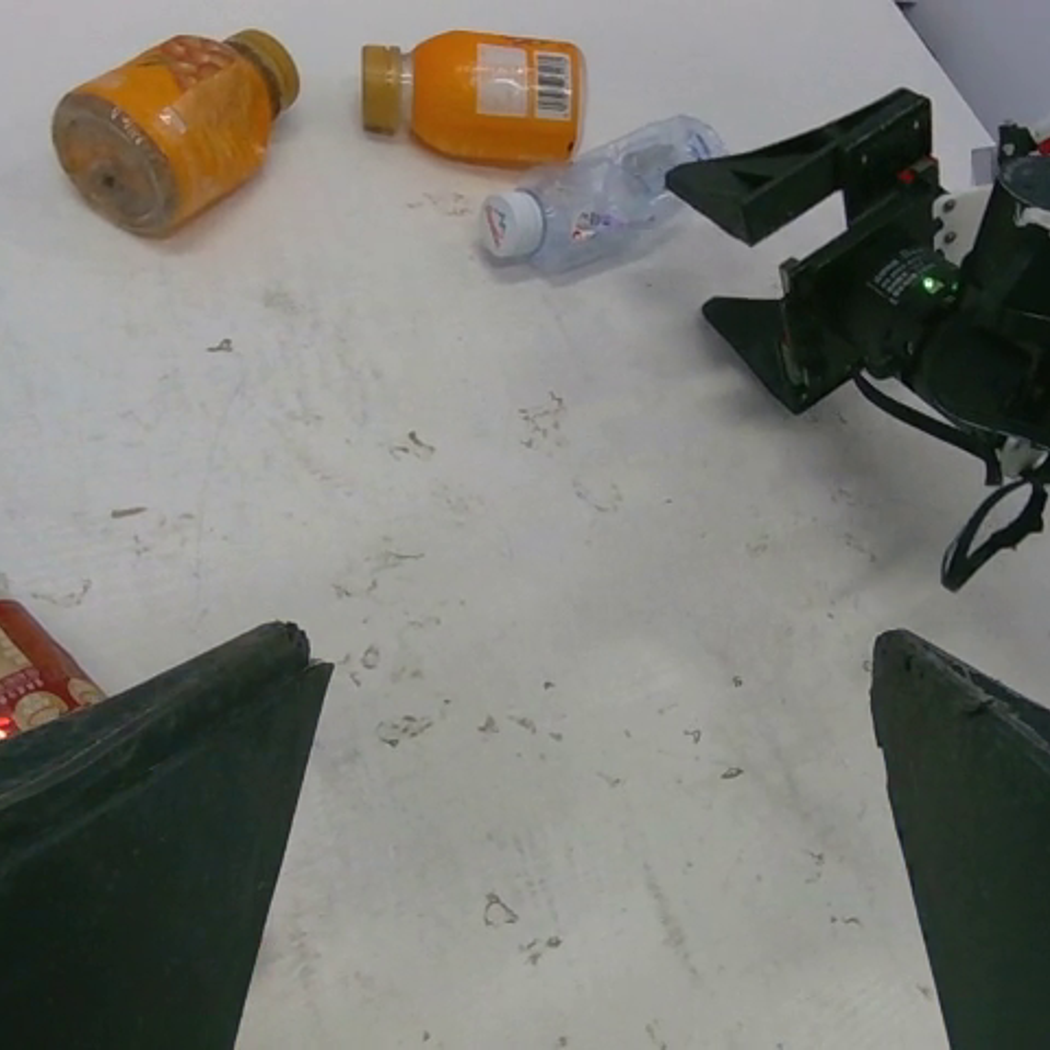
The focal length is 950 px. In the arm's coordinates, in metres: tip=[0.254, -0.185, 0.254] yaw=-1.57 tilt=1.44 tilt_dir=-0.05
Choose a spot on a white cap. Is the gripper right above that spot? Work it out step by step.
White cap: at (512, 208)
Going straight down, the gripper lands at: (345, 899)
Error right in the picture ≈ 0.023 m
Error up in the picture ≈ 0.322 m
Picture right, in the arm's axes = (cos(yaw), sin(yaw)) = (cos(-1.57), sin(-1.57)) = (0.001, -1.000)
Picture up, in the arm's axes = (-sin(yaw), cos(yaw)) = (1.000, 0.001)
Move = error right * picture right + error up * picture up = 0.023 * (0.001, -1.000) + 0.322 * (1.000, 0.001) = (0.322, -0.023) m
Goal = tip + move = (0.254, -0.185) + (0.322, -0.023) = (0.576, -0.208) m
Distance to move = sqrt(0.322^2 + (-0.023)^2) = 0.323 m
Lined up (within 0.02 m)? 0.323 >= 0.02, so no
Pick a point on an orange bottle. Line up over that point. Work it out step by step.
Orange bottle: at (486, 92)
Going straight down, the gripper lands at: (345, 899)
Error right in the picture ≈ 0.000 m
Error up in the picture ≈ 0.389 m
Picture right, in the arm's axes = (cos(yaw), sin(yaw)) = (cos(-1.57), sin(-1.57)) = (0.001, -1.000)
Picture up, in the arm's axes = (-sin(yaw), cos(yaw)) = (1.000, 0.001)
Move = error right * picture right + error up * picture up = 0.000 * (0.001, -1.000) + 0.389 * (1.000, 0.001) = (0.389, 0.000) m
Goal = tip + move = (0.254, -0.185) + (0.389, 0.000) = (0.643, -0.185) m
Distance to move = sqrt(0.389^2 + 0.000^2) = 0.389 m
Lined up before the move (within 0.02 m)? 0.389 >= 0.02, so no
